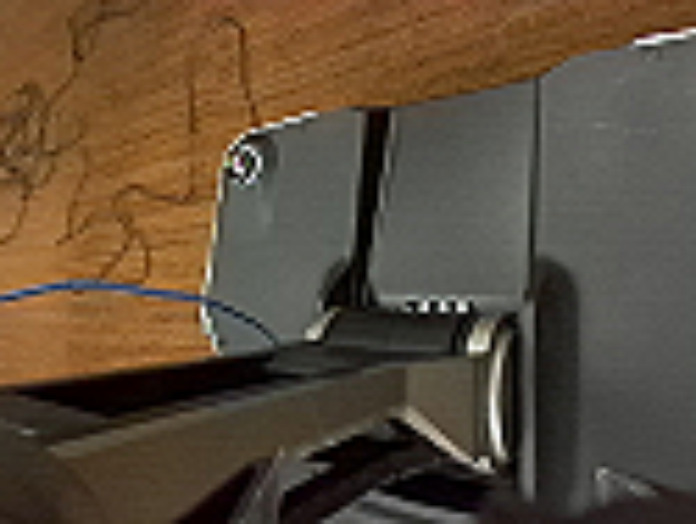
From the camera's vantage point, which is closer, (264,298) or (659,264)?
(659,264)

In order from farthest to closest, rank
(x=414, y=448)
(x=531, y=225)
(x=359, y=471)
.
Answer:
(x=531, y=225) > (x=414, y=448) > (x=359, y=471)

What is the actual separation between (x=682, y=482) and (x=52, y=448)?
41.3cm

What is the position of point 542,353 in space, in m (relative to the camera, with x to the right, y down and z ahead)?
(0.163, 0.077, 0.414)

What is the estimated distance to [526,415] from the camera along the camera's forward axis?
383mm

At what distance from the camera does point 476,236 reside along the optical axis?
1.669ft

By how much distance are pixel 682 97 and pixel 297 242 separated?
1.309 feet

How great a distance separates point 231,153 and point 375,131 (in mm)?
209

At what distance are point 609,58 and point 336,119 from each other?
0.290 meters

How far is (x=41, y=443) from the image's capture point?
5.66 inches

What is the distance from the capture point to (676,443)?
36.9 cm

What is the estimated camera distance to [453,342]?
1.220 ft

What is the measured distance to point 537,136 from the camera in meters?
0.462

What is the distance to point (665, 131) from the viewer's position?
15.77 inches

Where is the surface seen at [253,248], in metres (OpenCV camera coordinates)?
(-0.118, -0.017, 0.635)

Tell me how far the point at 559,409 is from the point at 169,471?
33.3 cm

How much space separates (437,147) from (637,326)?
279 mm

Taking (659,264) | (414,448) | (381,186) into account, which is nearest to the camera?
(414,448)

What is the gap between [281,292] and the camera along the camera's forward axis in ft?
1.957

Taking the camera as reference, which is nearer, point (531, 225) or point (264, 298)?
point (531, 225)

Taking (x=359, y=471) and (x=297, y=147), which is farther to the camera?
(x=297, y=147)

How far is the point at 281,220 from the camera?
0.616 m

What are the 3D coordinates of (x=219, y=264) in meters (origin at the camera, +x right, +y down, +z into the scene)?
(-0.167, 0.004, 0.665)
